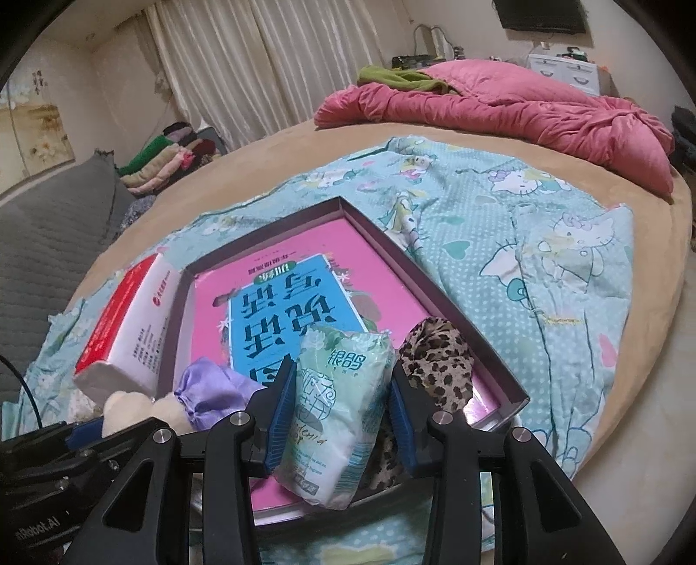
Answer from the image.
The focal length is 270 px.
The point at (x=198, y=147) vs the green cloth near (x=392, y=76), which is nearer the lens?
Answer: green cloth near (x=392, y=76)
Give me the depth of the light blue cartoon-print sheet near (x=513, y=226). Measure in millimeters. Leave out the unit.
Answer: 227
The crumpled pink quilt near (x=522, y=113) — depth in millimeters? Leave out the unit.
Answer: 380
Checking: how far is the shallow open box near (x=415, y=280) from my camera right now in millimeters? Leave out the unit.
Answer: 202
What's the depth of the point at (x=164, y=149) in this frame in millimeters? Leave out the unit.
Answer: 1352
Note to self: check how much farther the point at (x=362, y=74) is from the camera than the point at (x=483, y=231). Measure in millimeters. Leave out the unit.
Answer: 534
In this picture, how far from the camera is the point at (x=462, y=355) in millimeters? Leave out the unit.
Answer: 137
